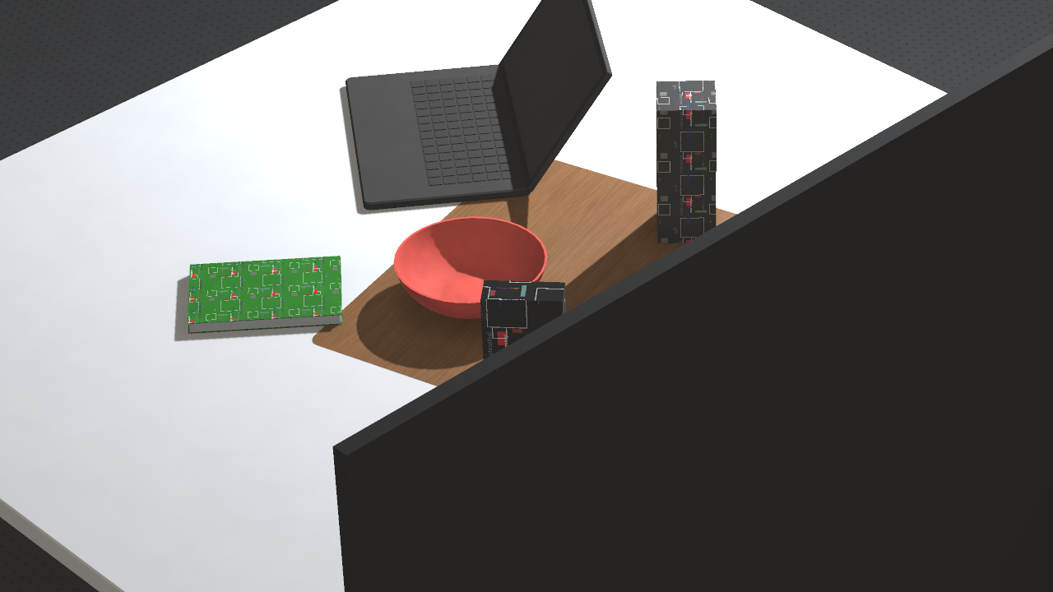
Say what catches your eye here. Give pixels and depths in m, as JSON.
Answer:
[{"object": "laptop", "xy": [479, 115], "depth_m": 4.236}, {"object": "bowl", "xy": [465, 260], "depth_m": 3.956}]

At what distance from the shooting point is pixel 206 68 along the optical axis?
14.383 feet

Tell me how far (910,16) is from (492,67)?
172.6 centimetres

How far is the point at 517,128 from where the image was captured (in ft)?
13.766

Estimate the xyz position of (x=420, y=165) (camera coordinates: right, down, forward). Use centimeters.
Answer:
(-13.8, -17.0, 414.1)

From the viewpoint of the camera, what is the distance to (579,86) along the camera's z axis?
4064 millimetres

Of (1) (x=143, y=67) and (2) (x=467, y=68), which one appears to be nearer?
(2) (x=467, y=68)

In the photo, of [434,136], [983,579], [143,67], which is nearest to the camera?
[983,579]

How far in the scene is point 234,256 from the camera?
400.1cm

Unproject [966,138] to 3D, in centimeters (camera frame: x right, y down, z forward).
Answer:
(48.2, -17.3, 348.4)

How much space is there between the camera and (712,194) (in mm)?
3953

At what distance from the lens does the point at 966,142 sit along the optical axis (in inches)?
137.28

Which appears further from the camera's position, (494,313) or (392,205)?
(392,205)

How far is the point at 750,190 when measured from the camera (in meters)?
4.092

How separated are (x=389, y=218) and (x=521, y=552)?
93.4 centimetres

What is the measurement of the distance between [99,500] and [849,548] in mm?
860

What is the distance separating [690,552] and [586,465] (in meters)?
0.253

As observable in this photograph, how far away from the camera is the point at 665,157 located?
392.3 cm
